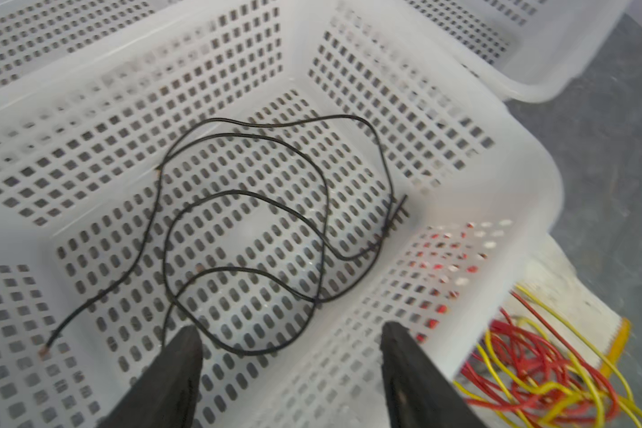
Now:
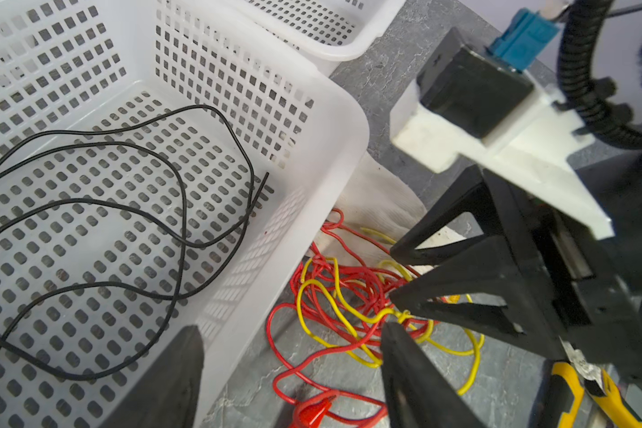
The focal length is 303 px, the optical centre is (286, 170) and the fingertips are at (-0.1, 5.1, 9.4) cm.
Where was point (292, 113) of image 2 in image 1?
[460, 146]
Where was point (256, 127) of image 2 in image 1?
[407, 149]
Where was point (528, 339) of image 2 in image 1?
out of view
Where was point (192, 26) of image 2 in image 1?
[368, 39]
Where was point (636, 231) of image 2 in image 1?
out of view
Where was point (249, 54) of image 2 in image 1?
[427, 79]
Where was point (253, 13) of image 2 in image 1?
[438, 36]
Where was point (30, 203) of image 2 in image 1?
[197, 180]
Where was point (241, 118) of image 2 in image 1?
[392, 136]
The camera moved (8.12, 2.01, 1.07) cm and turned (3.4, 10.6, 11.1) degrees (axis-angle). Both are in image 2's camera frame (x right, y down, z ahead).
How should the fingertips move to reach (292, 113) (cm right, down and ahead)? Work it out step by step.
Same point in image 1: (460, 146)
Lens distortion: small
With the camera's turn undone = (460, 146) rotated by (-3.4, -10.6, -11.1) degrees = (386, 140)
Shift in x = 386 - 292 = 94 px
Pixels from centre = 386 - 286 = 100 px
Depth = (focal length · move right - pixels from centre · move ahead) / shift = (303 · 8.12 - 100 · 1.07) / 94 = (2460.36 - 107) / 94 = 2353.36 / 94 = 25.0 cm
Right of the camera ≈ 0.6 cm
Down from the camera ≈ -4.4 cm
Offset = (right, down, depth) - fingertips = (0.6, -4.4, 25.0) - (-0.1, 5.1, 9.4) = (0.7, -9.5, 15.6) cm
Between the fingers? no
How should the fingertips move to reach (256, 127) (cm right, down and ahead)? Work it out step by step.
Same point in image 1: (407, 149)
Lens distortion: small
With the camera's turn undone = (407, 149) rotated by (-3.4, -10.6, -11.1) degrees = (342, 151)
Shift in x = 342 - 256 = 86 px
Pixels from centre = 342 - 286 = 56 px
Depth = (focal length · move right - pixels from centre · move ahead) / shift = (303 · 8.12 - 56 · 1.07) / 86 = (2460.36 - 59.92) / 86 = 2400.44 / 86 = 27.9 cm
Right of the camera ≈ -2.8 cm
Down from the camera ≈ -3.7 cm
Offset = (right, down, depth) - fingertips = (-2.8, -3.7, 27.9) - (-0.1, 5.1, 9.4) = (-2.7, -8.8, 18.5) cm
Between the fingers? no
